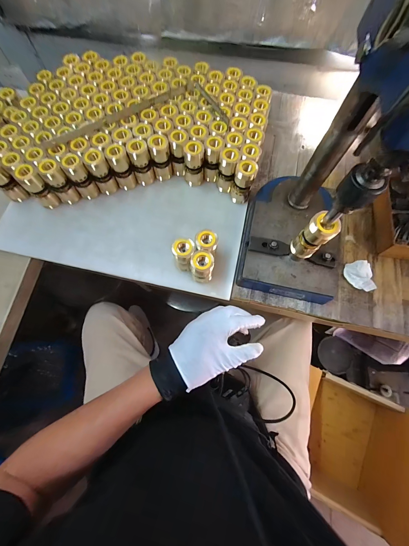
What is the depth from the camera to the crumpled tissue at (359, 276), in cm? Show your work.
Edge pixels: (357, 260), (366, 292)
Physical size parallel to the image plane ≈ 6.5 cm
Size in pixels = sqrt((366 - 357)^2 + (292 - 260)^2) = 33 px
Focal length ≈ 240 px
Distance = focal length * physical size / size in pixels = 240 * 6.5 / 33 = 47.3 cm
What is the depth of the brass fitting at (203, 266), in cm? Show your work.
Edge pixels: (202, 250), (202, 283)
Physical size parallel to the image plane ≈ 6.0 cm
Size in pixels = 283 - 250 = 33 px
Distance = focal length * physical size / size in pixels = 240 * 6.0 / 33 = 43.6 cm
